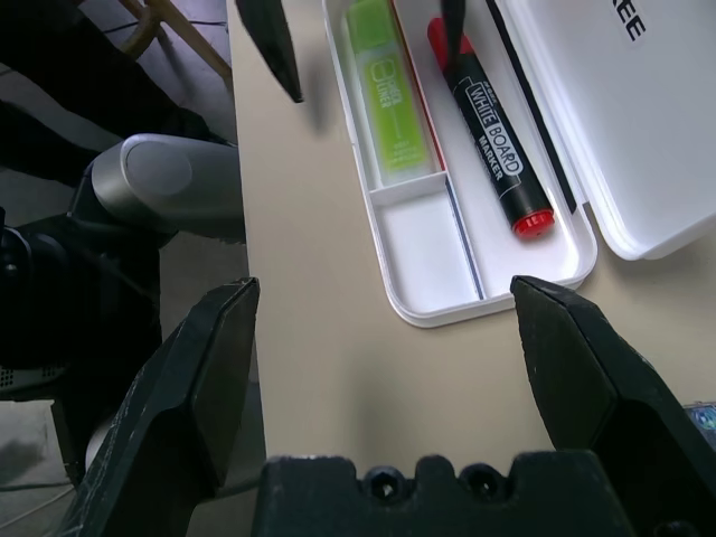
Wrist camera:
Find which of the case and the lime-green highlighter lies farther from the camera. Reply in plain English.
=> Given the case and the lime-green highlighter, the farther one from the lens is the lime-green highlighter.
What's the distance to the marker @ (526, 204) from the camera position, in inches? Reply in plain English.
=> Looking through the camera, the marker @ (526, 204) is about 7.2 inches away.
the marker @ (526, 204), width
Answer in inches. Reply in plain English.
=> A gripper closing on the marker @ (526, 204) needs an opening of about 0.6 inches.
